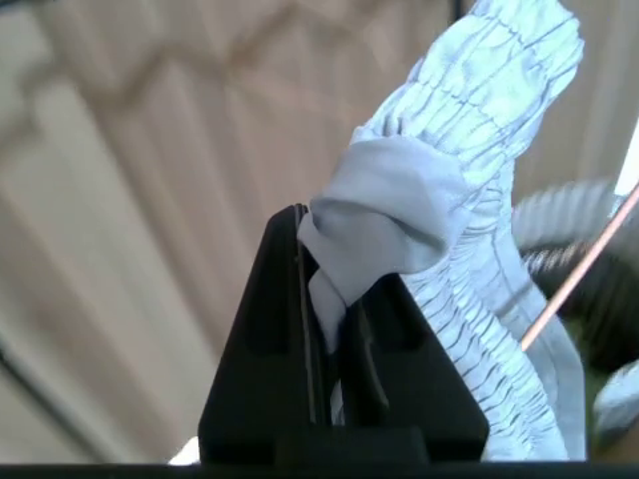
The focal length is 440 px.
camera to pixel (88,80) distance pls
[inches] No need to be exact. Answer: Looks like 23 in.
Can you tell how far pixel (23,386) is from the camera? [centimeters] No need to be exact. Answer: Pixel (23,386) sits about 56 cm away.
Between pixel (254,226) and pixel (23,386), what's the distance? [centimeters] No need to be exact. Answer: Best guess: 47 cm.
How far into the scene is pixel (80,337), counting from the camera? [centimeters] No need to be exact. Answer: That's 81 cm.
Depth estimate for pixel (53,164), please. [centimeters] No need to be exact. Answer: 62 cm or so.
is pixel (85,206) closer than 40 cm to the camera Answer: no
